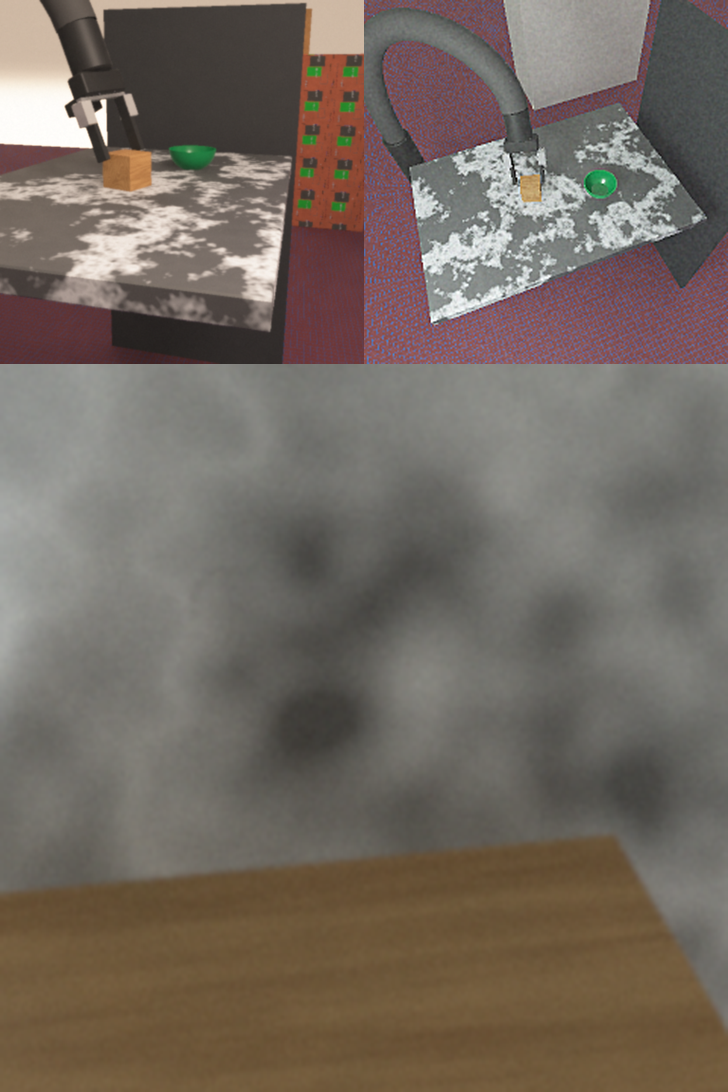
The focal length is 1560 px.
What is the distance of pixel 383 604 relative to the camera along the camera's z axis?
118 mm

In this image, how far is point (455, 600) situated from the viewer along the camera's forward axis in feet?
0.389

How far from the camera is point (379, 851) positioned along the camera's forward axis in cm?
12.6

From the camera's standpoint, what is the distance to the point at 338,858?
125 mm
